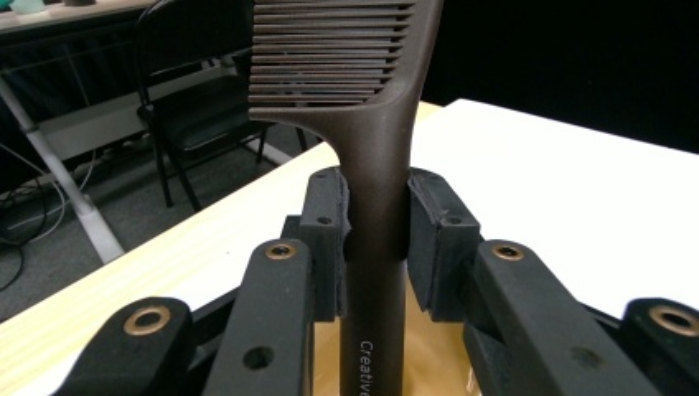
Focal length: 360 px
The dark brown comb seen at (363, 124) is at a depth of 0.09 metres.
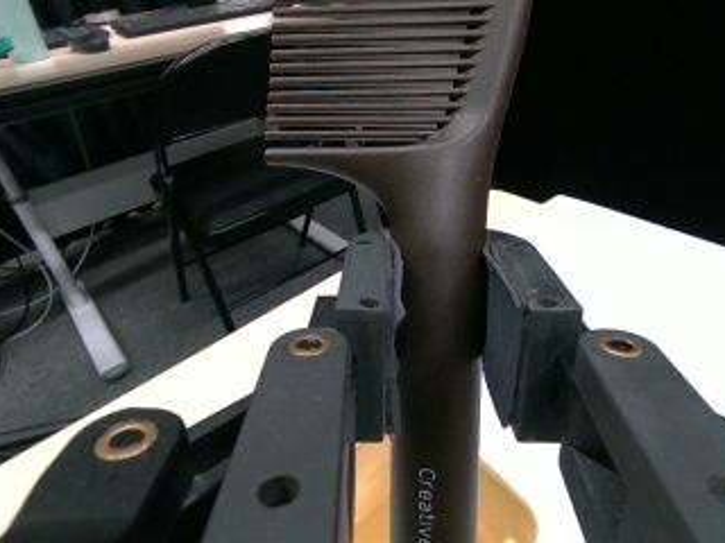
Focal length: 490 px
The spot at pixel (640, 378) is at a depth of 0.06 metres.
